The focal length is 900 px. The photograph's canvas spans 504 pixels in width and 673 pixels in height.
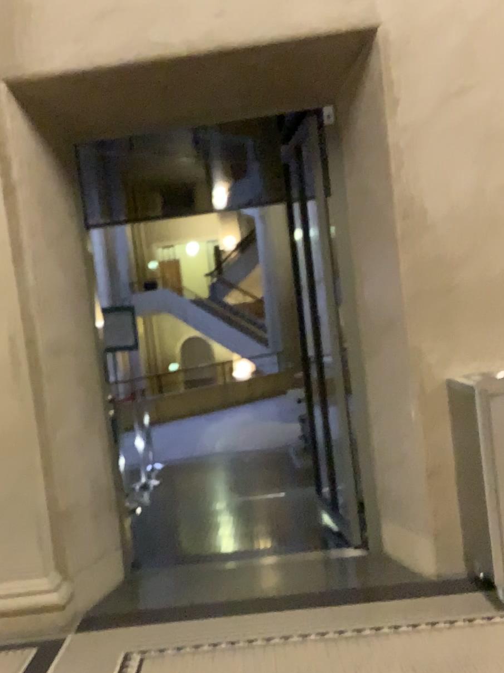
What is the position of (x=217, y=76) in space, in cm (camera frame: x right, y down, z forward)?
(-18, -130, 461)

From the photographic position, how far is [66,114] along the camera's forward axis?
477 centimetres

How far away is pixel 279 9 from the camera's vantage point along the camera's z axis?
14.7 ft

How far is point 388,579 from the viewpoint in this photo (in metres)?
4.63

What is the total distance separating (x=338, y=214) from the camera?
5086 mm

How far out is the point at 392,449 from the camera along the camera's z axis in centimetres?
488

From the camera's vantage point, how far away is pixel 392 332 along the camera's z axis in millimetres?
4686

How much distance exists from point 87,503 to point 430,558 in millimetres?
1858

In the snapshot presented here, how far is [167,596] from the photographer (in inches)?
183

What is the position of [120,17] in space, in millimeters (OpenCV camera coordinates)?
(-647, -1558, 4484)

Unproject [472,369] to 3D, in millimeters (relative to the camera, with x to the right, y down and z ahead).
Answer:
(1102, 171, 4568)

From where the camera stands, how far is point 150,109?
485cm

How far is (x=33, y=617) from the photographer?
4334mm
